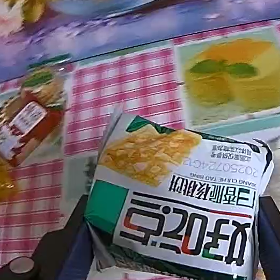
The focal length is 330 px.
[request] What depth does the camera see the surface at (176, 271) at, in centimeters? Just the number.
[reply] 9.9
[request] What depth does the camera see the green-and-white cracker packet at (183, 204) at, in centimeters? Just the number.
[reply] 10.7
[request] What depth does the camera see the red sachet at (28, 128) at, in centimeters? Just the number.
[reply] 33.3
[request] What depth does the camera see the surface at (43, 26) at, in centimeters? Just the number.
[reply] 37.8
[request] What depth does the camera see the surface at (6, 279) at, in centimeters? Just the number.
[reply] 7.4
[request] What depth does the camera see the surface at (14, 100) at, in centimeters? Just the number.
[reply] 40.7
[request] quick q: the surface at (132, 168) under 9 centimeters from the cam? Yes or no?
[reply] no
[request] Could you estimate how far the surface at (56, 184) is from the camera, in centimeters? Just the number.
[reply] 31.4
